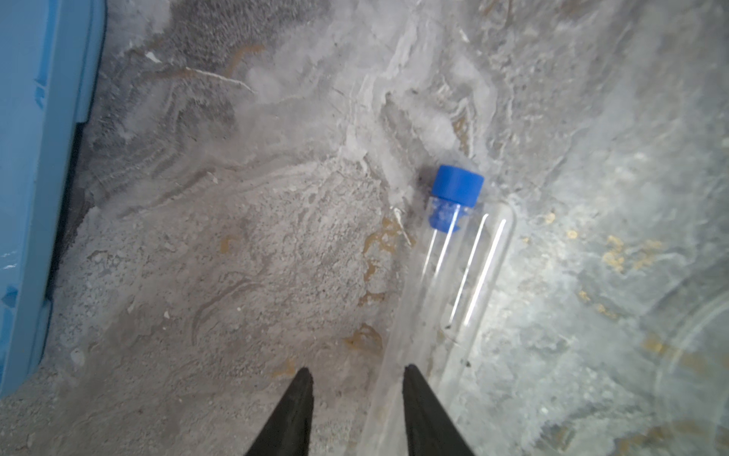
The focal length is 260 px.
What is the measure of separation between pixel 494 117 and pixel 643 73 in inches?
1.74

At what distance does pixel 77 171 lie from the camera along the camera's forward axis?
125 mm

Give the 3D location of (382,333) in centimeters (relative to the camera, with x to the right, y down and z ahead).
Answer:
(1.1, 4.0, 11.1)

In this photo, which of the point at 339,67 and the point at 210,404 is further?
the point at 210,404

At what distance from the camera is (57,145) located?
0.111m

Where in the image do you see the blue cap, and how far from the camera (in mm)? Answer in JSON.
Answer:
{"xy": [458, 185], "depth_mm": 86}

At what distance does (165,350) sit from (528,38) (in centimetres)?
20.3

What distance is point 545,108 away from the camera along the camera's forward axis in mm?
87

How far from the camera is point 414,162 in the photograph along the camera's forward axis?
0.097 metres

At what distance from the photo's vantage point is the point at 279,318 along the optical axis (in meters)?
0.119

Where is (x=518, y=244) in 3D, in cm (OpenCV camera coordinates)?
(6.0, 0.3, 9.6)

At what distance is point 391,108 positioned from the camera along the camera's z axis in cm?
9.6

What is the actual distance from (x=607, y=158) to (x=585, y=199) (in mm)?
14

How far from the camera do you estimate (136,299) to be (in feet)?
0.431

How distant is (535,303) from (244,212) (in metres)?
0.124

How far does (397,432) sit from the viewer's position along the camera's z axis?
118 millimetres

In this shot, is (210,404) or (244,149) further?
(210,404)
